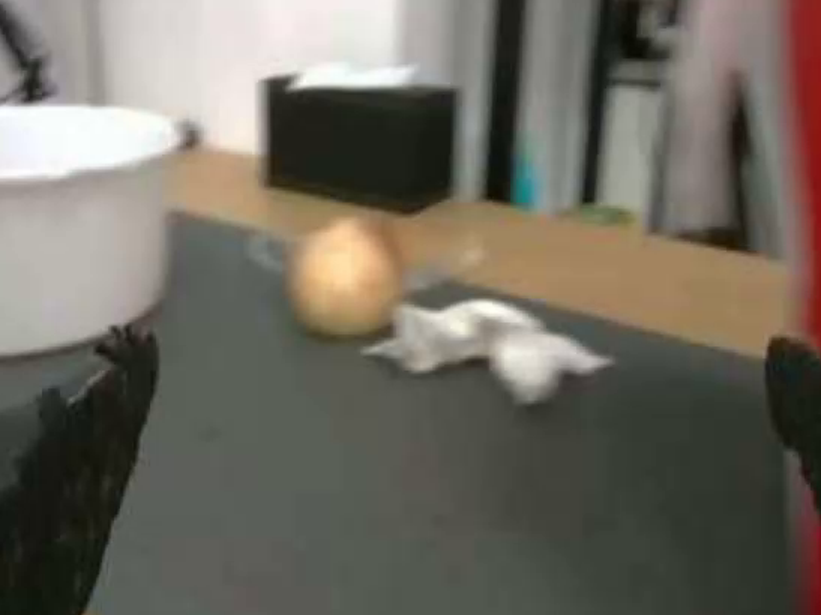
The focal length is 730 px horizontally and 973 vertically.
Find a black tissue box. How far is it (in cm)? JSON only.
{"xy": [365, 146], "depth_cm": 82.1}
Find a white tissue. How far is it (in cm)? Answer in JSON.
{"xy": [530, 356], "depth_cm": 45.0}
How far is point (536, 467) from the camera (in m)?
0.39
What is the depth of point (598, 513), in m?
0.35
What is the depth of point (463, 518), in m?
0.35
